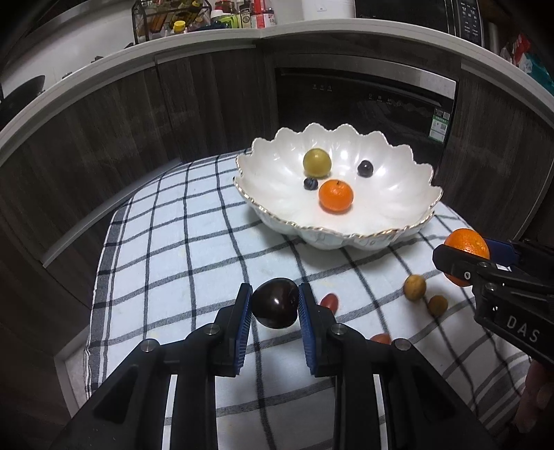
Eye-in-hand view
Estimate, in the real 3D scene, the distance from pixel column 409, row 302 to the yellow-green fruit at column 316, row 161.
A) 0.246m
B) 0.132m
-> A) 0.246m
Which is farther from the spot the photo was taken from, the dark plum at column 275, row 307 or pixel column 216, row 147?
A) the dark plum at column 275, row 307
B) pixel column 216, row 147
-> B) pixel column 216, row 147
Measured from the camera, is the yellow-green fruit at column 316, row 161 farther than pixel column 363, row 270?
A) No
B) Yes
-> B) Yes
How far does the camera sit from pixel column 346, row 192?
A) 0.265m
B) 0.169m
-> A) 0.265m
camera to pixel column 143, row 101 distance pls
A) 0.851m
B) 0.414m
-> B) 0.414m
how far between the dark plum at column 275, row 307 and pixel column 216, row 147
A) 1.104m
B) 0.705m
-> B) 0.705m
